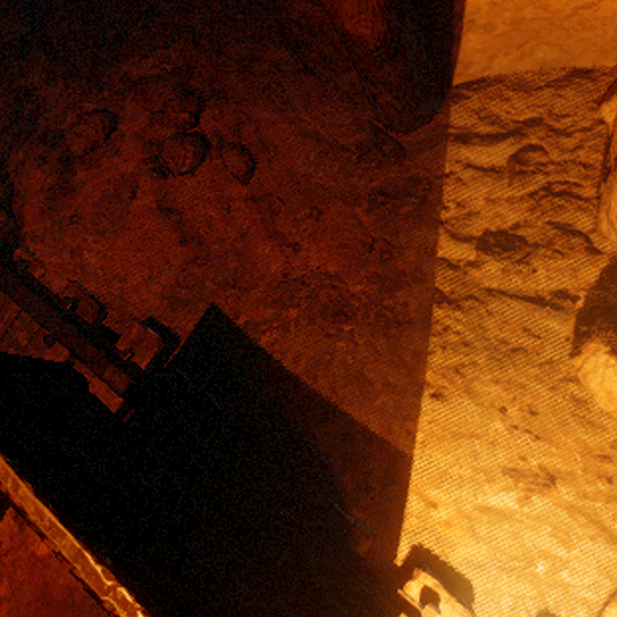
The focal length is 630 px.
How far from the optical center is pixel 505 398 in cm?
249

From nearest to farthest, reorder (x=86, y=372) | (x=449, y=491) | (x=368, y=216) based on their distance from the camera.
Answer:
(x=449, y=491)
(x=368, y=216)
(x=86, y=372)

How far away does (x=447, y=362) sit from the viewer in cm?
257

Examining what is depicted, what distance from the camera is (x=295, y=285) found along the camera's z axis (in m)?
2.83

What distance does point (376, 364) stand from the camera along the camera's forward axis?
2638mm

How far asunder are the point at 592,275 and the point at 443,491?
1013 millimetres

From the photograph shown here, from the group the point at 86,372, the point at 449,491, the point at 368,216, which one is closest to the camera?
the point at 449,491

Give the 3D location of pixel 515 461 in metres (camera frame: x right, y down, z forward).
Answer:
(0.76, 0.56, 2.44)

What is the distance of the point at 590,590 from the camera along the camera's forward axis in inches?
93.2

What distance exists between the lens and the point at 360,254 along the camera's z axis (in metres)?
2.83

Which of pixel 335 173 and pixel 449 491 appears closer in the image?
pixel 449 491

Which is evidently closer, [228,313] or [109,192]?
[228,313]

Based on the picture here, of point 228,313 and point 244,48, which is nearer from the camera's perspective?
point 228,313

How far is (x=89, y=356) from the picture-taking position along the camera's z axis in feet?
9.36

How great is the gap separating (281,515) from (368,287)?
978mm

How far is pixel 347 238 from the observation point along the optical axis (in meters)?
2.89

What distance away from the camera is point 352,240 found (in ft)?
9.46

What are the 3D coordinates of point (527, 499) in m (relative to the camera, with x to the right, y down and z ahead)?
(0.80, 0.69, 2.43)

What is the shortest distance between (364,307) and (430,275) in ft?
1.02

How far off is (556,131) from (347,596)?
1983 mm

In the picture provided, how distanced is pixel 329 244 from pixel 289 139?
0.59m

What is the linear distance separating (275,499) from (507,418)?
3.12 feet

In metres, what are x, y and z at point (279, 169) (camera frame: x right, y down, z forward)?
(-0.14, -0.69, 3.04)
